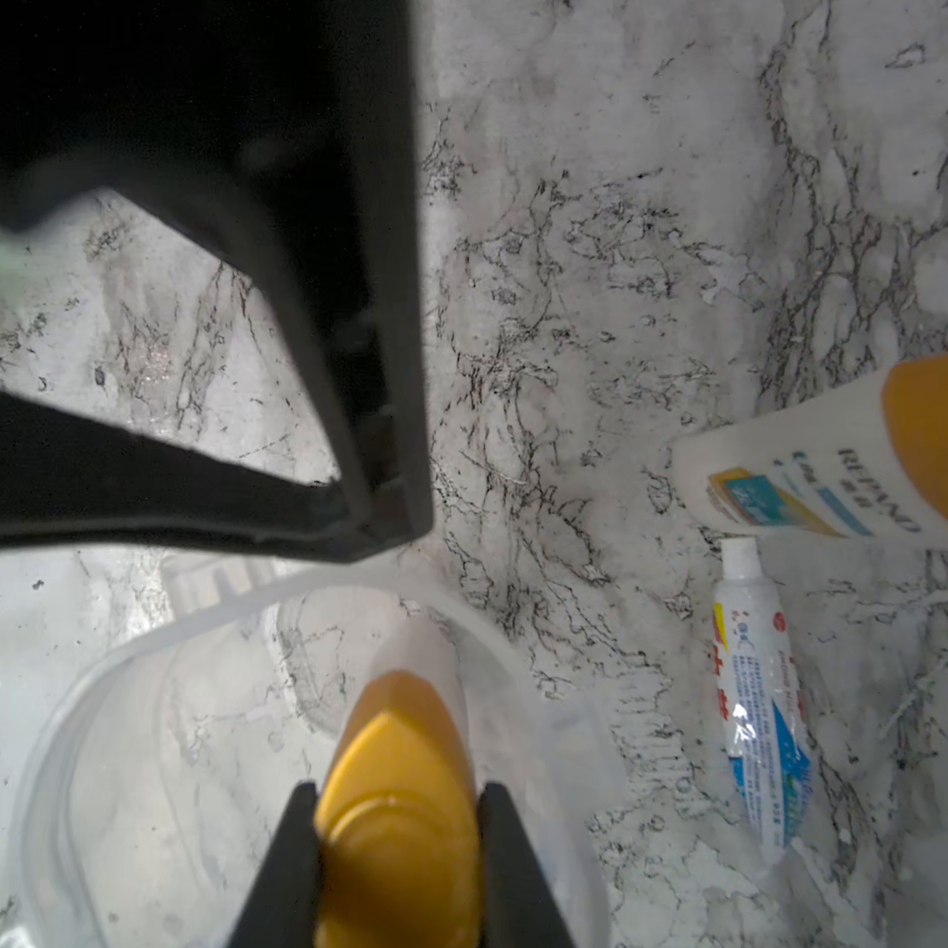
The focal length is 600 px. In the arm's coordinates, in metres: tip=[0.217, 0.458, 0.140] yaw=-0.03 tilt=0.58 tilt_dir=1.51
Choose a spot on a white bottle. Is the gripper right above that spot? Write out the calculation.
White bottle: at (394, 855)
Going straight down, the gripper lands at: (404, 824)
Error right in the image ≈ -0.002 m
Error up in the image ≈ 0.003 m
Image right, in the arm's axes = (cos(yaw), sin(yaw)) = (cos(-0.03), sin(-0.03)) = (1.000, -0.030)
Image up, in the arm's axes = (-sin(yaw), cos(yaw)) = (0.030, 1.000)
Move = error right × image right + error up × image up = -0.002 × (1.000, -0.030) + 0.003 × (0.030, 1.000) = (-0.002, 0.003) m
New position = tip + move = (0.217, 0.458) + (-0.002, 0.003) = (0.215, 0.461) m
Length of the move = √((-0.002)² + 0.003²) = 0.004 m
Lined up (within 0.02 m)? 0.004 < 0.02, so yes
